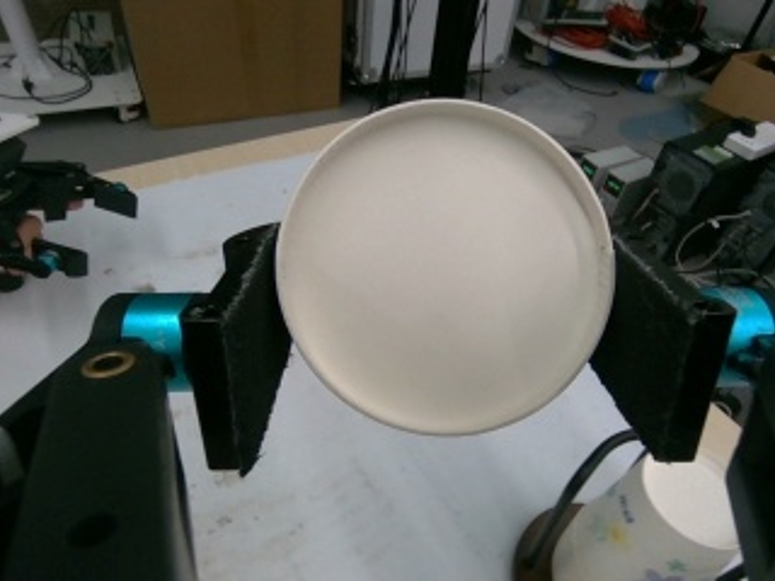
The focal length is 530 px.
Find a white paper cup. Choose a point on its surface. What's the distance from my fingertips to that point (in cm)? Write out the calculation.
Where the fingertips would meet: pixel (434, 320), depth ≈ 11.2 cm
White paper cup: pixel (444, 262), depth ≈ 9.6 cm
Forward = object depth - fingertip depth = 9.6 - 11.2 = -1.6 cm
Right of the fingertips ≈ 0.1 cm
Down from the fingertips ≈ -1.1 cm
Total distance = √(forward² + right² + down²) = √((-1.6)² + 0.1² + (-1.1)²) = 1.9 cm
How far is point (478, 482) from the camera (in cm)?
38.6
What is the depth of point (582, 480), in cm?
26.4
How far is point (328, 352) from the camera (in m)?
0.09
